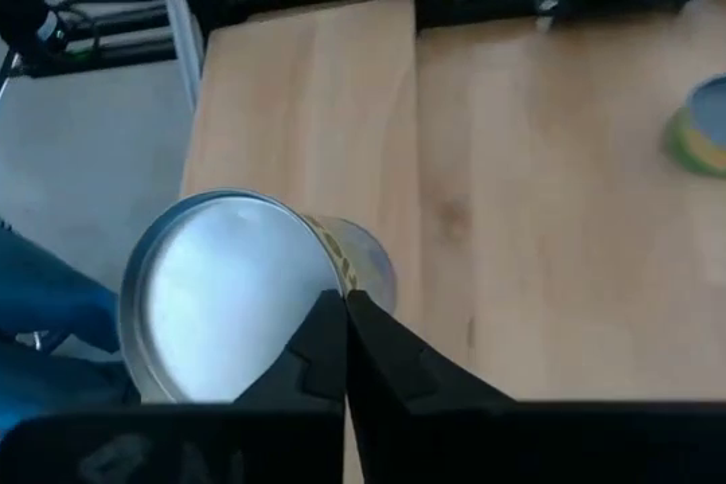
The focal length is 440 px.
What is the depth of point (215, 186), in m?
0.37
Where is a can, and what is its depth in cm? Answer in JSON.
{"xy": [698, 136], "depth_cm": 28.8}
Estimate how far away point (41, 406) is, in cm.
78.4
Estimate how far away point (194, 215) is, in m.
0.13
